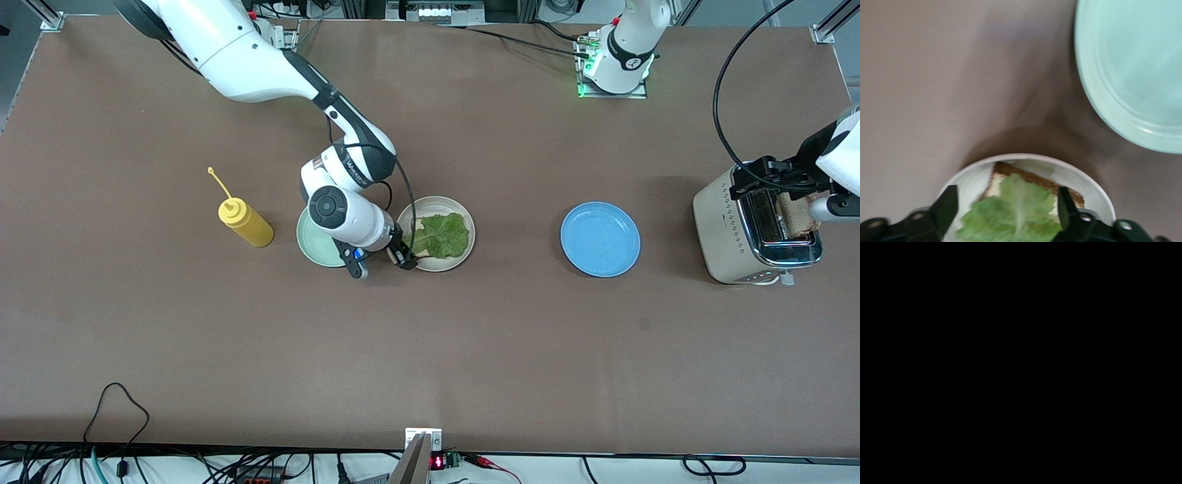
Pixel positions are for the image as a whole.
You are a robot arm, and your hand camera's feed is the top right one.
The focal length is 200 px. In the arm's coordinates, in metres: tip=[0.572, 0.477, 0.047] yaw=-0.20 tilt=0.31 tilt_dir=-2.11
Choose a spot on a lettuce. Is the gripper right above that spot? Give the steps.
Lettuce: at (1016, 211)
Where the gripper would land: (1015, 163)
Offset right in the image: about 0.005 m
Offset up in the image: about -0.033 m
Image right, in the arm's axes = (cos(yaw), sin(yaw)) = (cos(-0.20), sin(-0.20)) = (0.980, -0.199)
Image up, in the arm's axes = (-sin(yaw), cos(yaw)) = (0.199, 0.980)
Move = offset right * image right + offset up * image up = 0.005 * (0.980, -0.199) + (-0.033) * (0.199, 0.980) = (-0.002, -0.033) m
Goal = tip + move = (0.572, 0.477) + (-0.002, -0.033) = (0.570, 0.444) m
Length of the move = sqrt((-0.002)^2 + (-0.033)^2) = 0.033 m
Lined up (within 0.02 m)? 0.033 >= 0.02, so no
